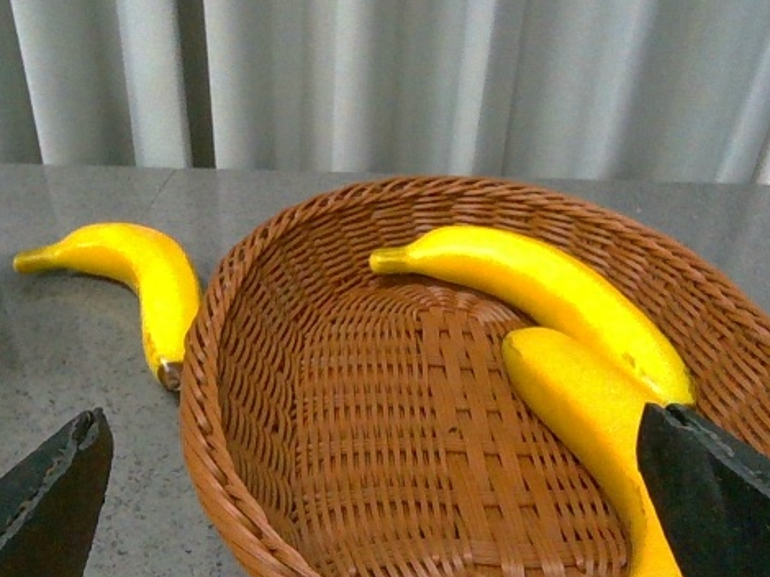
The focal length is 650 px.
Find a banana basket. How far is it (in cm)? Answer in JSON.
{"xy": [412, 518], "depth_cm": 26.5}
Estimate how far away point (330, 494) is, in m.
0.275
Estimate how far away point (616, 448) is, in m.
0.257
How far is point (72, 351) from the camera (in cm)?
37.7
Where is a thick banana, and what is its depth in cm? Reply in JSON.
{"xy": [521, 269], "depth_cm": 37.4}
